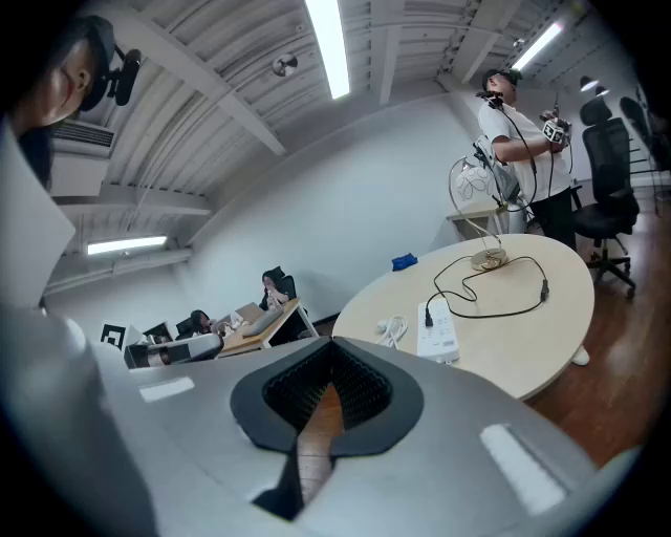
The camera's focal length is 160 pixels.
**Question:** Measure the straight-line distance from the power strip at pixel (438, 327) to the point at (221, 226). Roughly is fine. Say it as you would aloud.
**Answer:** Two hundred fifty-three centimetres

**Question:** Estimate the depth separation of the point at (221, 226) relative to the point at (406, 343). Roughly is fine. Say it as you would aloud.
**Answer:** One hundred fifty-five centimetres

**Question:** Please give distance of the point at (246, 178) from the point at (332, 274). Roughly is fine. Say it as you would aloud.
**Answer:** One hundred seventy-two centimetres

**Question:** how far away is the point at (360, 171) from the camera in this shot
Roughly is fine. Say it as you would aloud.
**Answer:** One hundred seventy-two centimetres

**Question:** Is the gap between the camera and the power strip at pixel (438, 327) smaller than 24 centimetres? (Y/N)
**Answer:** N

